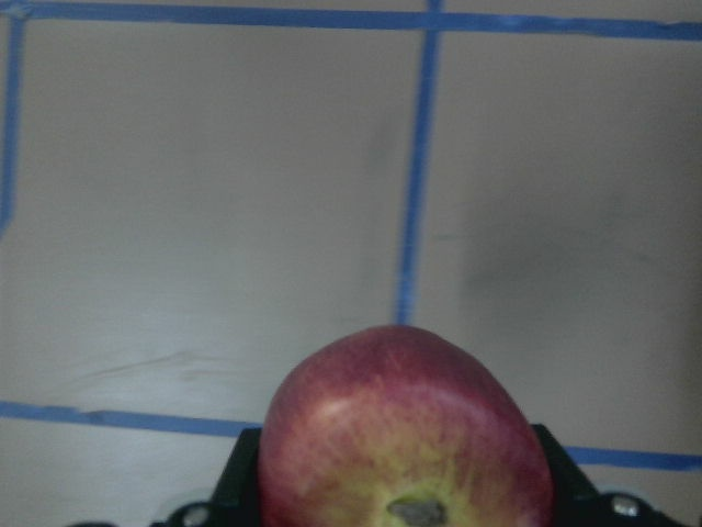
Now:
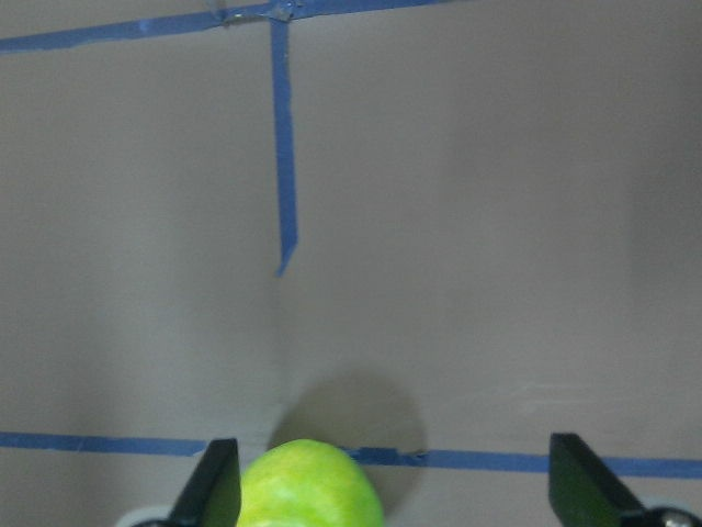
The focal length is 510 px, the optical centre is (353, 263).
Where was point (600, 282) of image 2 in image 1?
[258, 272]
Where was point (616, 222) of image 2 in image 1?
[273, 223]
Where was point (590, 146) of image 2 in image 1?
[256, 158]
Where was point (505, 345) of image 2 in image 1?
[180, 320]
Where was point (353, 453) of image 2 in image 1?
[48, 410]
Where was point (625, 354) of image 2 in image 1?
[275, 333]
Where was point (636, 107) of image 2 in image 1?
[293, 130]
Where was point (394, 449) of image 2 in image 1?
[83, 407]
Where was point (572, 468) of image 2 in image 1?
on the gripper
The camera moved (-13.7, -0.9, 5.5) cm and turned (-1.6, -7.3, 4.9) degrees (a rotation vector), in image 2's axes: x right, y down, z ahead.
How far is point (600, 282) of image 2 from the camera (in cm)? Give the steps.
Match in image 1: (258, 272)
Lens distortion: small
Corrected for the turn = (258, 272) rotated by (1.6, 7.3, -4.9) degrees = (324, 263)
Disparity in x = 324 − 600 = -276 px
Pixels from centre = 324 − 353 = -29 px
Depth = (focal length × move right − pixels from centre × move ahead) ÷ disparity = (510 × (-13.7) − (-29) × 5.5) ÷ (-276) = (-6987 − (-159.5)) ÷ (-276) = -6827.5 ÷ (-276) = 24.7 cm
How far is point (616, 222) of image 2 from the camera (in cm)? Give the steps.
Match in image 1: (273, 223)
Lens distortion: small
Corrected for the turn = (273, 223) rotated by (1.6, 7.3, -4.9) degrees = (335, 213)
Disparity in x = 335 − 616 = -281 px
Pixels from centre = 335 − 353 = -18 px
Depth = (focal length × move right − pixels from centre × move ahead) ÷ disparity = (510 × (-13.7) − (-18) × 5.5) ÷ (-281) = (-6987 − (-99)) ÷ (-281) = -6888 ÷ (-281) = 24.5 cm
